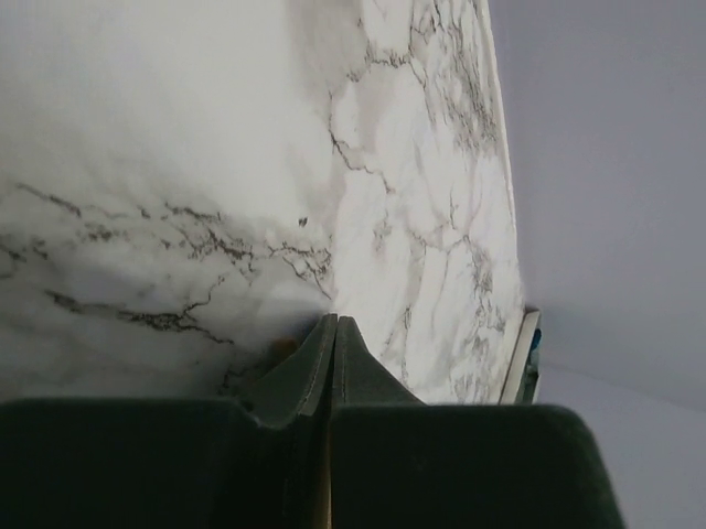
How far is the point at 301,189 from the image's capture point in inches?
4.92

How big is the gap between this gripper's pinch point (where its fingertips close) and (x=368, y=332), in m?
0.04

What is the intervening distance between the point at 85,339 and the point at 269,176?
0.06 meters

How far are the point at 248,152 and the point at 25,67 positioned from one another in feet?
0.15

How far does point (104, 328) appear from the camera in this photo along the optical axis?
8.2 cm

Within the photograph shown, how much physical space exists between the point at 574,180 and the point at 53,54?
38.8cm

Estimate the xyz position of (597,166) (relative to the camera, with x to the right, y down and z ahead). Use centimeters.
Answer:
(19.6, -8.3, 34.7)

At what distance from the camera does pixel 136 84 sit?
7.8 centimetres

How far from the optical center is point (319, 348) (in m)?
0.11

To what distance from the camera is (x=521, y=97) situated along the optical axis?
1.017 ft

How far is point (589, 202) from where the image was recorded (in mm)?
391

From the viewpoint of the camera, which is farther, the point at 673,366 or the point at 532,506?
the point at 673,366

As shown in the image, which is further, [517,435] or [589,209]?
[589,209]

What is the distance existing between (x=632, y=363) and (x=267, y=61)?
2.791 ft

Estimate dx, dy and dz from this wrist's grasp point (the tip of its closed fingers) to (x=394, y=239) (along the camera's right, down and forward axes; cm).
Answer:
(2.3, -3.2, 3.8)

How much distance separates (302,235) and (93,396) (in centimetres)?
6.8

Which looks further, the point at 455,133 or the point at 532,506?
the point at 455,133

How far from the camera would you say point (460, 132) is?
0.23 metres

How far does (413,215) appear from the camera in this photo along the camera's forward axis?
0.20 meters

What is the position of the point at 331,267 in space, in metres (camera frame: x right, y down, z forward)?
(-0.008, -0.001, 0.148)

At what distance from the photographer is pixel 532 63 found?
281mm

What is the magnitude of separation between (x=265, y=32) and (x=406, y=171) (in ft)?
0.31

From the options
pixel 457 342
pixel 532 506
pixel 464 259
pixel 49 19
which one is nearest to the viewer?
pixel 532 506

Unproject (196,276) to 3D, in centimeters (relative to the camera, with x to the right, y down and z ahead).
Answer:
(-3.6, 0.1, 9.8)

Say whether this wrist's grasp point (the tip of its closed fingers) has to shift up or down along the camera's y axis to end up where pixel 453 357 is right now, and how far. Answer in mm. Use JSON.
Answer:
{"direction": "down", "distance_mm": 47}

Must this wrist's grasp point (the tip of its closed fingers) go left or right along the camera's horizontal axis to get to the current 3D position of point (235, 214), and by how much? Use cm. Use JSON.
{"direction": "left", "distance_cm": 2.3}

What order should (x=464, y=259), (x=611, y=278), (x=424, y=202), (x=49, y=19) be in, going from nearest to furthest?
(x=49, y=19)
(x=424, y=202)
(x=464, y=259)
(x=611, y=278)
